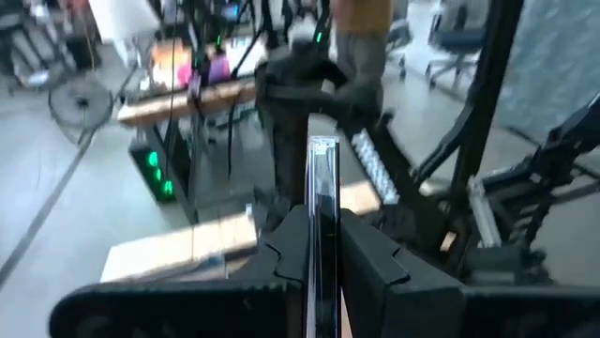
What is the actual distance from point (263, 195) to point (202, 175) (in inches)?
68.87

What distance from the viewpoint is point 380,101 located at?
0.332 meters

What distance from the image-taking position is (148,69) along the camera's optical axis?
179.3 centimetres

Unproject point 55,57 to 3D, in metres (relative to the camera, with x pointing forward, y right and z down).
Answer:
(4.355, -3.575, -1.652)

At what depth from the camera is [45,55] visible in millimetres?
4340

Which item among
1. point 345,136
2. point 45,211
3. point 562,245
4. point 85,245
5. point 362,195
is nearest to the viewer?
point 345,136

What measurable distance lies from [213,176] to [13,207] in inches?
66.94

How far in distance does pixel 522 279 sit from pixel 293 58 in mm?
334

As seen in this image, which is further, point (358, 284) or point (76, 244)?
point (76, 244)

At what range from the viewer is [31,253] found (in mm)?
2020

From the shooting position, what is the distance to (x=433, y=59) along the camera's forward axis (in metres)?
3.508

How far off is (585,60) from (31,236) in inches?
153.10

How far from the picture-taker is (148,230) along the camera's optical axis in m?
2.051

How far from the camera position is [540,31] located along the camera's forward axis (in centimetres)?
201.8

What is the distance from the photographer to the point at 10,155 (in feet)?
10.348

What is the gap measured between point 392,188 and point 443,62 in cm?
367.0

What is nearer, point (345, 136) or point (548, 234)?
point (345, 136)

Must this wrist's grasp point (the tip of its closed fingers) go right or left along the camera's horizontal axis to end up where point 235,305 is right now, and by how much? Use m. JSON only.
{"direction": "left", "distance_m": 0.018}

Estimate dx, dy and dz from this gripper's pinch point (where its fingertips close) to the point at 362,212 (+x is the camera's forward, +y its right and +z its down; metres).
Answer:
(0.585, 0.128, 0.074)

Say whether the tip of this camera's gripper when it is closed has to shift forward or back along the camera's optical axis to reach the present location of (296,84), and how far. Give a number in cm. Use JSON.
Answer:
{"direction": "forward", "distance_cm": 22.3}

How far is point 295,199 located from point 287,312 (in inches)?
16.97

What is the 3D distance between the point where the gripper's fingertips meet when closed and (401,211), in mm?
259

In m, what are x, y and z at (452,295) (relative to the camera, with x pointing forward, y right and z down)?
(0.044, 0.022, 0.018)

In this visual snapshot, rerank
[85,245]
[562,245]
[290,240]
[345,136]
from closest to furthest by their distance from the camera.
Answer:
1. [290,240]
2. [345,136]
3. [562,245]
4. [85,245]

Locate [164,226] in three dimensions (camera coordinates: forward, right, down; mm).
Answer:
(2064, -939, 375)

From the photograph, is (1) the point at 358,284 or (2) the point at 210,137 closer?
(1) the point at 358,284

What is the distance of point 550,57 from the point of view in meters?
2.009
